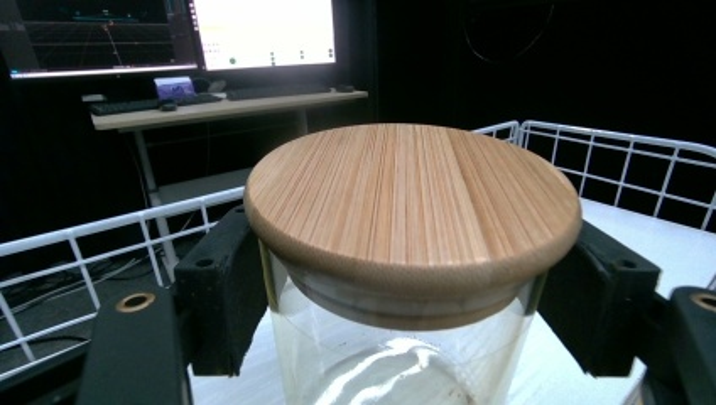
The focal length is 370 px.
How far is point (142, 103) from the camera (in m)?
1.320
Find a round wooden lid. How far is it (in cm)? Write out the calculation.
Pixel: (414, 216)
Edges: (252, 226), (580, 226)
Size in the image = 580 - 252 = 328 px
Physical size ~ 5.0 cm
Distance = focal length * physical size / size in the image = 370 * 5.0 / 328 = 5.6 cm
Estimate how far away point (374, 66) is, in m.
1.663
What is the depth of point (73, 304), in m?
1.430
